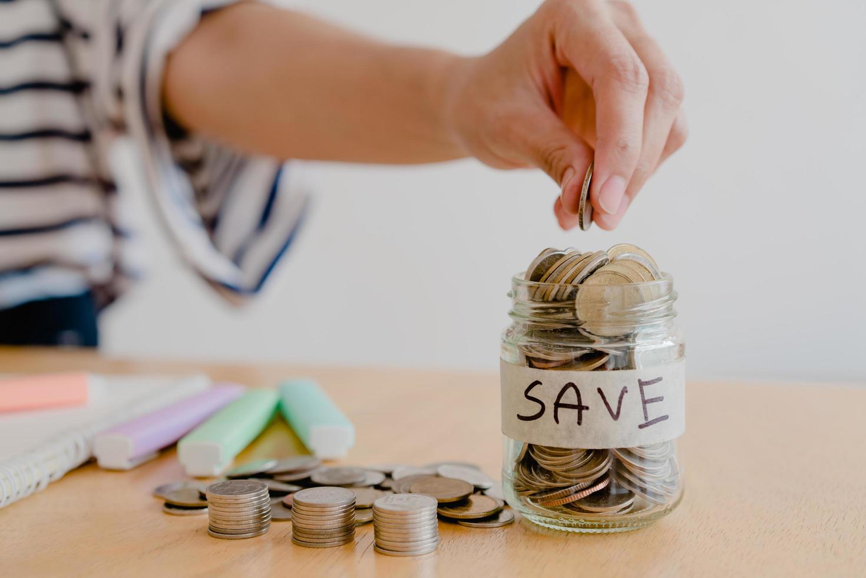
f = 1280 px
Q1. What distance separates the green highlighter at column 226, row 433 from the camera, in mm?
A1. 502

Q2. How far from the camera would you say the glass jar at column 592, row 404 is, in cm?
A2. 40.2

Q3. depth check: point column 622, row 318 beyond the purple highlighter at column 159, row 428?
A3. No.

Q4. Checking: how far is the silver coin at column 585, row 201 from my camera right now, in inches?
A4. 18.0

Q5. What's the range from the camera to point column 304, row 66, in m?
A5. 0.683

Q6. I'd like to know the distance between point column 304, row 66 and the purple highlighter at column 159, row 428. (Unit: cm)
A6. 24.7

